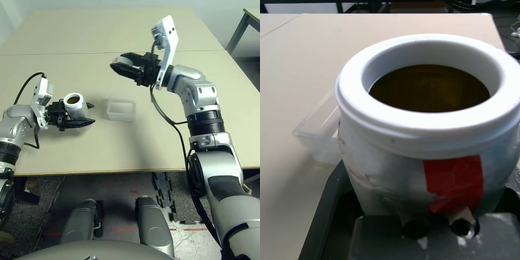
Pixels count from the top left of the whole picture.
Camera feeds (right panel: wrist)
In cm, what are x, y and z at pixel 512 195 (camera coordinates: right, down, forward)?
(4.4, 2.3, 7.4)

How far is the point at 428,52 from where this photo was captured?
0.08 m

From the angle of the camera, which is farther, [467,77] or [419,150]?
[467,77]

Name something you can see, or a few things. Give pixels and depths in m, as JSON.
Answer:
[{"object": "bottle", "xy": [392, 186], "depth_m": 0.061}]

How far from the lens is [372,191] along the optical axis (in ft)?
0.22

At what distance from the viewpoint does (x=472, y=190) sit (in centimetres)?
6.0

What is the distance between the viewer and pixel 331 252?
0.07 metres

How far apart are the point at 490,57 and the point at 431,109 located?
0.104 ft

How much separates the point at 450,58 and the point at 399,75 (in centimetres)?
2.0

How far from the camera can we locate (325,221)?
0.07 metres

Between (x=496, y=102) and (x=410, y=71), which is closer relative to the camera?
(x=496, y=102)

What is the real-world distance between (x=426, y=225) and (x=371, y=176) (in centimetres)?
2.2

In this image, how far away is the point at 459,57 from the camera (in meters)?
0.07

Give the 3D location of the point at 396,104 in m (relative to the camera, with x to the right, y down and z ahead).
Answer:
(0.003, -0.010, 0.088)

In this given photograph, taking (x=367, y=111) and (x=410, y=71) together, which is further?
(x=410, y=71)

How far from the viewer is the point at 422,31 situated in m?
0.56

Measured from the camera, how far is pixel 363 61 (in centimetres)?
7.0

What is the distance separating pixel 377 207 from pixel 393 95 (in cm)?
4.2
